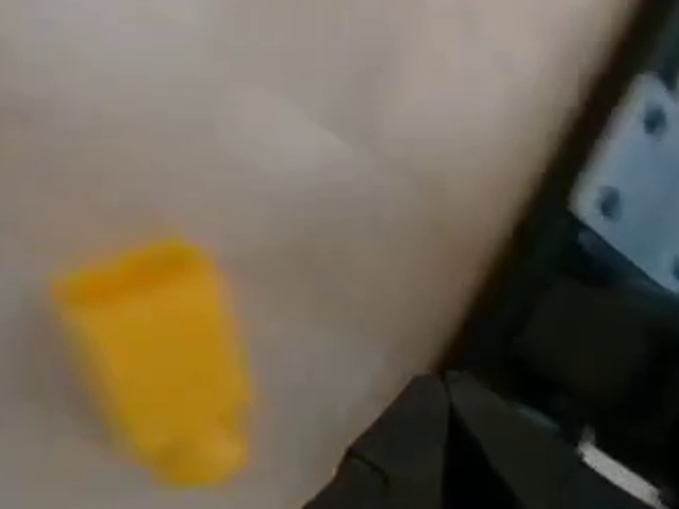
Operator: How far away from the viewer does the spot at pixel column 558, row 29 sit (cm)? Roughly is fine.
Robot: About 21 cm.
Operator: How far away from the viewer does the spot at pixel column 378, row 232 sit (cm)? Roughly is fine.
Robot: About 20 cm.
Operator: Judging from the image, how far is the spot at pixel column 378, row 232 from the spot at pixel column 573, row 446 (cm)? Roughly is fine.
Robot: About 9 cm.
